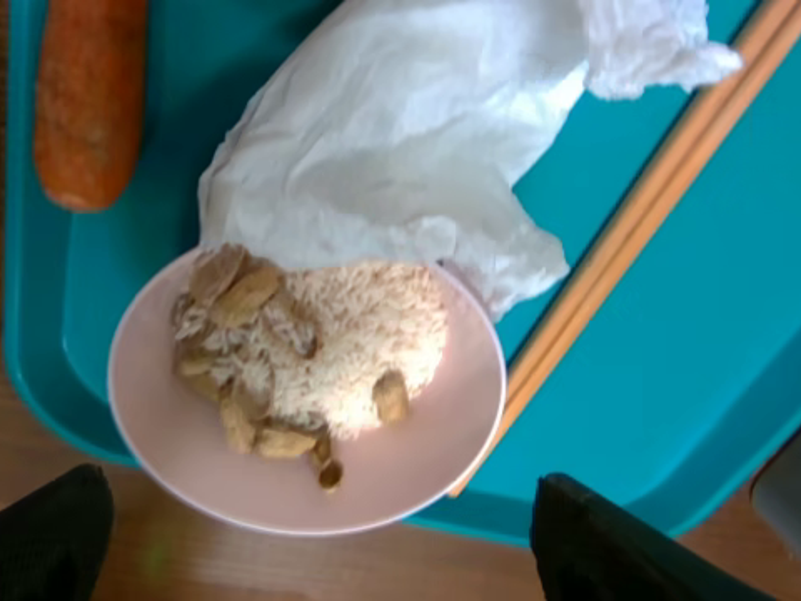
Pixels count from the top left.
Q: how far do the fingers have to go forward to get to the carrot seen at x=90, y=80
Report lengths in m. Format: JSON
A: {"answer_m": 0.079}
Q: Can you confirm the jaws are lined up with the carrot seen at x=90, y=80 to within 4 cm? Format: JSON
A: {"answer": false}
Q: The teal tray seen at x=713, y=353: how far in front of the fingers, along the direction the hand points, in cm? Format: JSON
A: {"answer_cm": 11.1}
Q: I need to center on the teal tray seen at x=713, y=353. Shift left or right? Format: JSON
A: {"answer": "right"}
